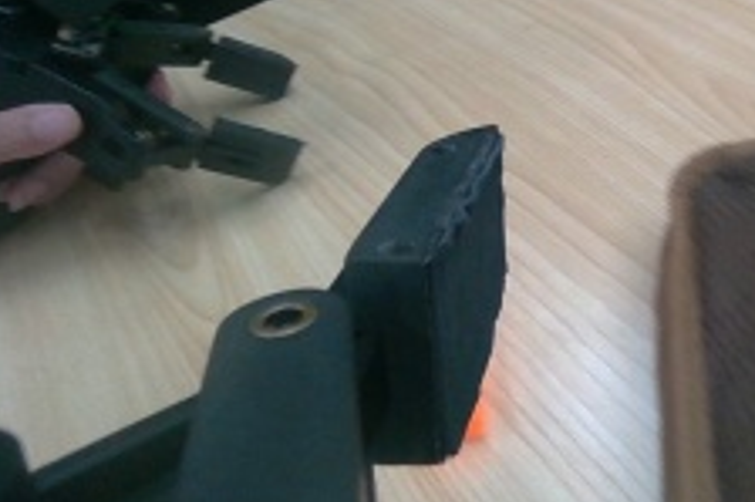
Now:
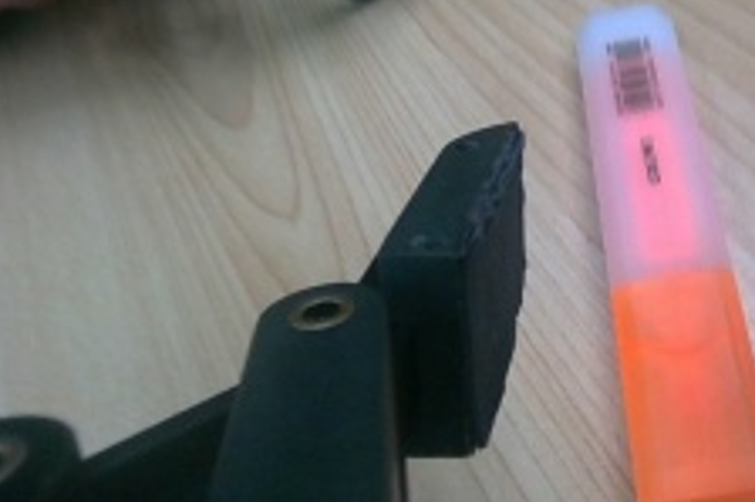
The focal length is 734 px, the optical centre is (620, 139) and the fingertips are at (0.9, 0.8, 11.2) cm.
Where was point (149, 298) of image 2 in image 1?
[127, 377]
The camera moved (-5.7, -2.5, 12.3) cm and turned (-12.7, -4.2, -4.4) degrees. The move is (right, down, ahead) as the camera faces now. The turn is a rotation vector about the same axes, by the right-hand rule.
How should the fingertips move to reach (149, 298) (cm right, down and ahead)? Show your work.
Same point in image 1: (127, 377)
Lens distortion: small
With the camera's turn undone = (127, 377) rotated by (12.7, 4.2, 4.4) degrees = (209, 168)
Shift in y = 168 - 298 = -130 px
Pixels from centre = 168 - 139 = 29 px
Depth = (focal length * move down - pixels from centre * move ahead) / shift = (734 * (-2.5) - 29 * 12.3) / (-130) = (-1835 - 356.7) / (-130) = -2191.7 / (-130) = 16.9 cm
Right of the camera = (x - centre x) * depth / focal length = (149 - 620) * 16.9 / 734 = -10.8 cm
Down from the camera = (y - centre y) * depth / focal length = (298 - 139) * 16.9 / 734 = 3.7 cm
From the fingertips = (right, down, depth) - fingertips = (-10.8, 3.7, 16.9) - (0.9, 0.8, 11.2) = (-11.7, 2.9, 5.7) cm
Between the fingers? no
